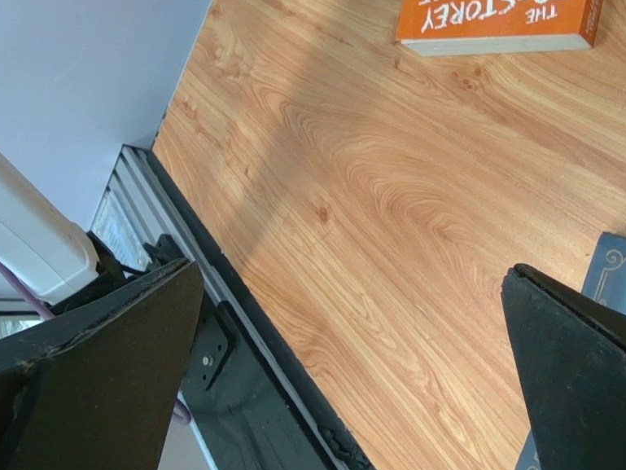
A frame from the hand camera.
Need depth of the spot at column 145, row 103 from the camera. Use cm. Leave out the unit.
77.2
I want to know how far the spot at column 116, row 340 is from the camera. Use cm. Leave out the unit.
10.4
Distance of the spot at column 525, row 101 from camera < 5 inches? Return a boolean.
false
